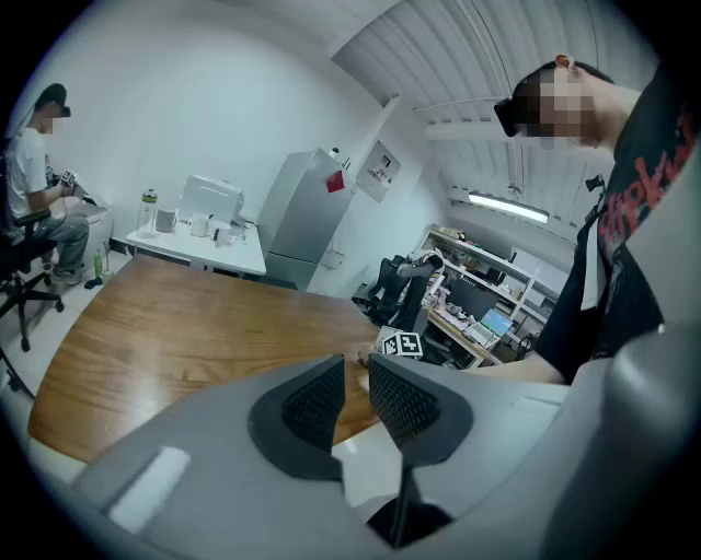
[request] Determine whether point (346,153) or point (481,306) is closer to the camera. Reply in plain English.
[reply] Depth-wise, of point (346,153) and point (481,306), the nearer is point (346,153).
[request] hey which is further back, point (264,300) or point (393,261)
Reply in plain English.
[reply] Between point (393,261) and point (264,300), the one that lies farther from the camera is point (393,261).
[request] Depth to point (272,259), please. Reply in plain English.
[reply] Looking through the camera, point (272,259) is about 125cm away.
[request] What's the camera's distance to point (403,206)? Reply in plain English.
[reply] The distance between the lens and point (403,206) is 228cm.
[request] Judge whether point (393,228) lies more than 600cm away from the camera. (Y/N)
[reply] N.
